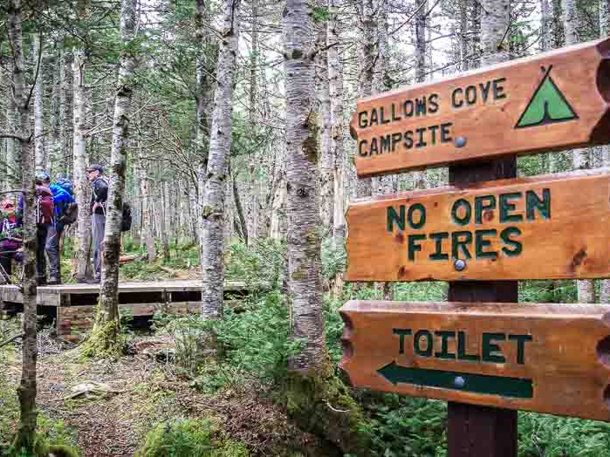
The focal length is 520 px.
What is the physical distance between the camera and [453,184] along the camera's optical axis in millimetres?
2398

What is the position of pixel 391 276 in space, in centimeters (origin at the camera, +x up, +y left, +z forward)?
(-23, -41, 248)

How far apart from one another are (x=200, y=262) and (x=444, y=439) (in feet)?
46.9

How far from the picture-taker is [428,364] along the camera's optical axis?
91.9 inches

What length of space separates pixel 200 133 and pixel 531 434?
836cm

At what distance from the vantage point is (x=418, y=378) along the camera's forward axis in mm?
2377

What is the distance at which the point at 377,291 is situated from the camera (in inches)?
314

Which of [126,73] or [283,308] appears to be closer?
[283,308]

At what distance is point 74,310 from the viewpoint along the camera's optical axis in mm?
8527

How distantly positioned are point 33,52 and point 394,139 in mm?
19086

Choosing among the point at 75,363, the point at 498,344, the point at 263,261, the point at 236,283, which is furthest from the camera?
the point at 236,283

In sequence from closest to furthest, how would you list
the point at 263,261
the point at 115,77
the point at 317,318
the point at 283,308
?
the point at 317,318, the point at 283,308, the point at 263,261, the point at 115,77

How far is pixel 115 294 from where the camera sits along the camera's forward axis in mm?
7517

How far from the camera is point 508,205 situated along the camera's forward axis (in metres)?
2.16

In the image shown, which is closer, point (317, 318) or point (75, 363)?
point (317, 318)

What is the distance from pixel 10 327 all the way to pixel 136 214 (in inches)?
1178

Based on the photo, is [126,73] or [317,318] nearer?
[317,318]

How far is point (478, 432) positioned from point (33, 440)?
11.1 feet

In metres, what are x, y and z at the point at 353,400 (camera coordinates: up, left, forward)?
(-1.57, -0.45, 4.75)

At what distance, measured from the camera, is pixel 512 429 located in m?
2.32

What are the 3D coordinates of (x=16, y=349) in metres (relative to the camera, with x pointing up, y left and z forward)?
(-1.71, 4.07, 7.61)

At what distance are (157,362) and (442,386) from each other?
4.96m

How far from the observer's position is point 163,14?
18.4 metres
